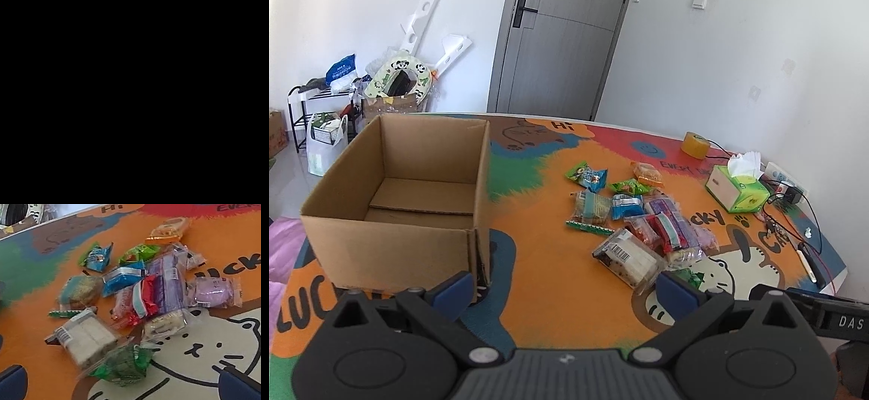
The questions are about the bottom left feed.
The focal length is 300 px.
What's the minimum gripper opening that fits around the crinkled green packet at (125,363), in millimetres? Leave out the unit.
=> 38
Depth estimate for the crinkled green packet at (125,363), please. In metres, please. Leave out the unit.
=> 0.255
